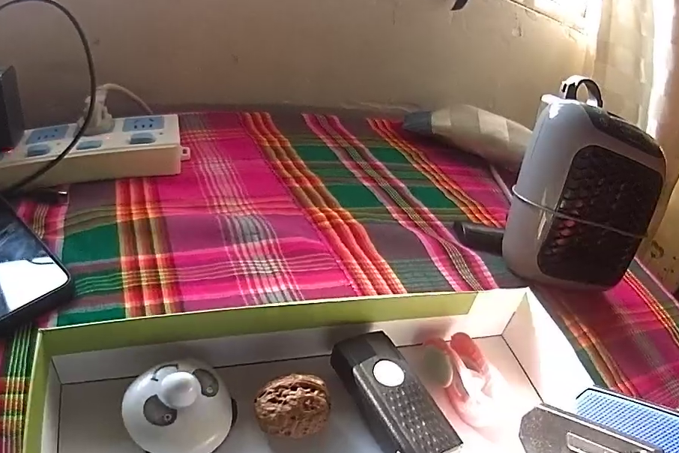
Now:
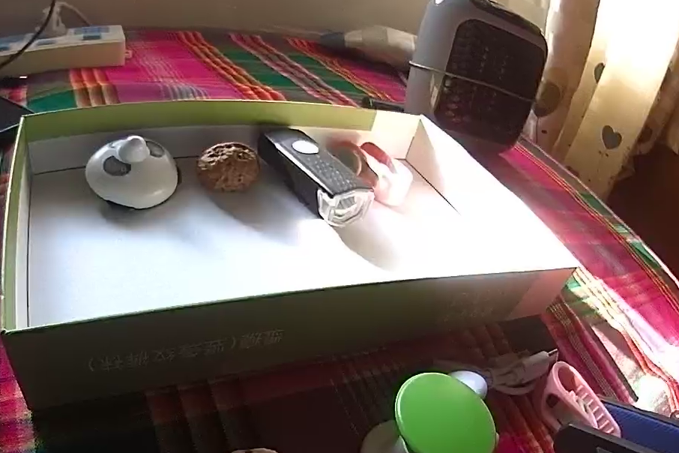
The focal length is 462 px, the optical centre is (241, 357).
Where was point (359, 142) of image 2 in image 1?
[449, 333]
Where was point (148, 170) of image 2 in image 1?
[197, 416]
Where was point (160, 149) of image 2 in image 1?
[214, 382]
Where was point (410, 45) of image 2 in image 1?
[506, 139]
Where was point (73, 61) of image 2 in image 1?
[121, 169]
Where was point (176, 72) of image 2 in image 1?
[240, 186]
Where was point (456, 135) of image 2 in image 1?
[557, 281]
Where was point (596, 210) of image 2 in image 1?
out of view
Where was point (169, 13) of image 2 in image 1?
[234, 88]
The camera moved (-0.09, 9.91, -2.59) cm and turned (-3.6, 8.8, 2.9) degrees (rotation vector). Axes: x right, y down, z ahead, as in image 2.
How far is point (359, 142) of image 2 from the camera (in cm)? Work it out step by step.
Same point in image 1: (449, 333)
Lens distortion: too large to triangulate
Depth ≈ 25.7 cm
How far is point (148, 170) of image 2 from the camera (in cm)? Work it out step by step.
Same point in image 1: (197, 416)
Lens distortion: too large to triangulate
Depth ≈ 19.3 cm
